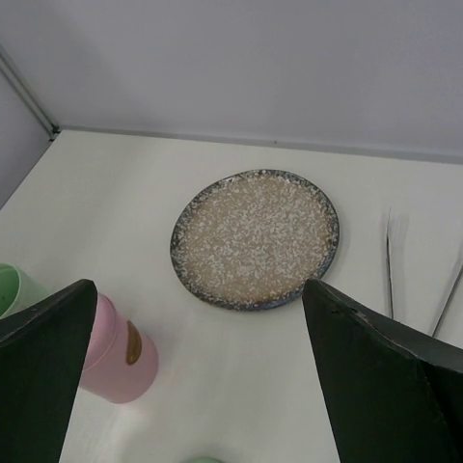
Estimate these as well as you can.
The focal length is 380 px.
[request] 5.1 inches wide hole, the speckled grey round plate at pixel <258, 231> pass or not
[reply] No.
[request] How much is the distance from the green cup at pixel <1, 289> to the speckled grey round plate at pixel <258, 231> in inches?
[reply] 16.4 inches.
